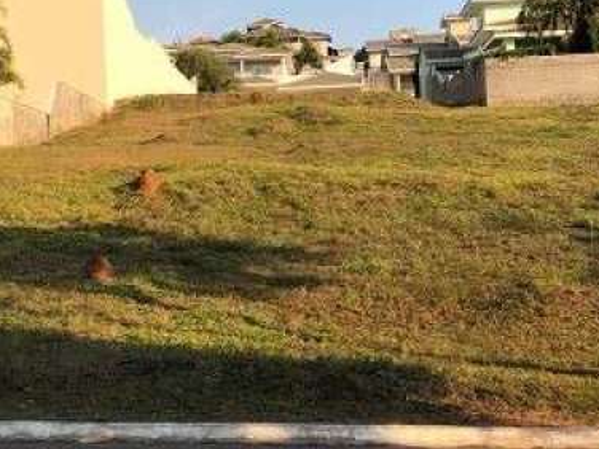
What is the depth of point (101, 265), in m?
11.64
